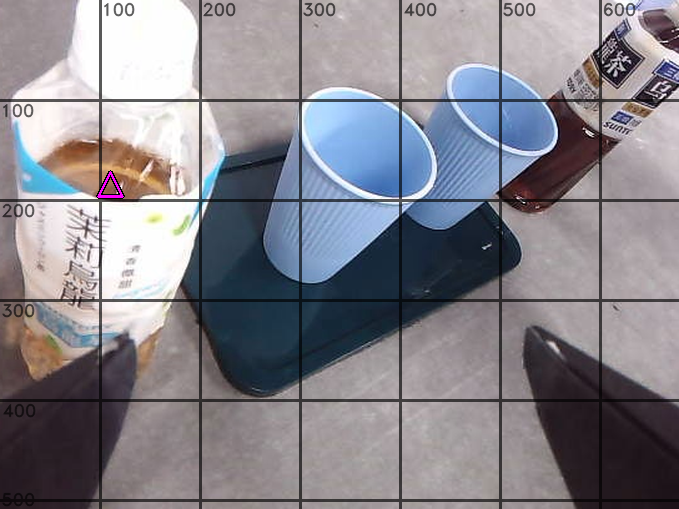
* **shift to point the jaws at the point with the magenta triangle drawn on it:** left: 6 centimetres, up: 2 centimetres
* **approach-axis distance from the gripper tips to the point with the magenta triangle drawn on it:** 5 centimetres
